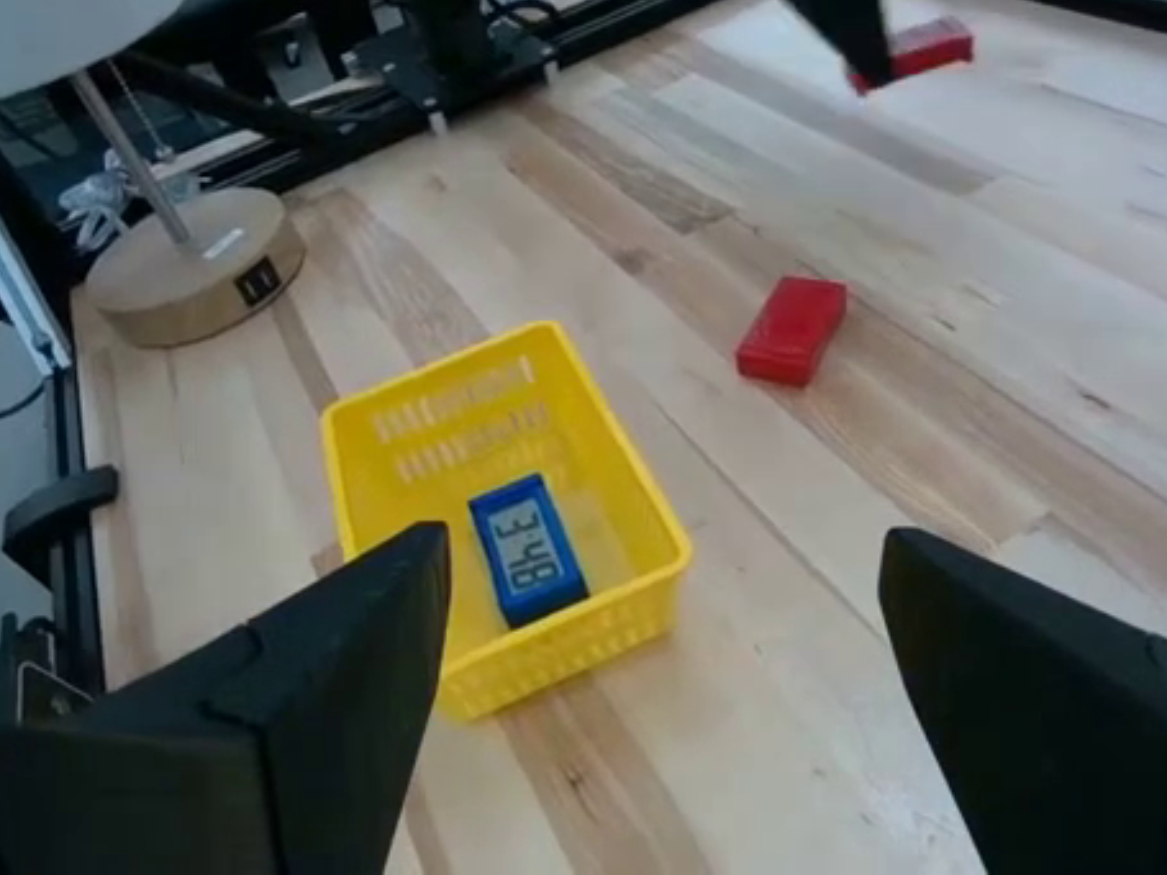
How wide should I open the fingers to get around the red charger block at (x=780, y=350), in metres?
0.036
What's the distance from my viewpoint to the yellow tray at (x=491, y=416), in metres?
0.389
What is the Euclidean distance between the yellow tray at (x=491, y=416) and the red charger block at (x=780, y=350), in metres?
0.140
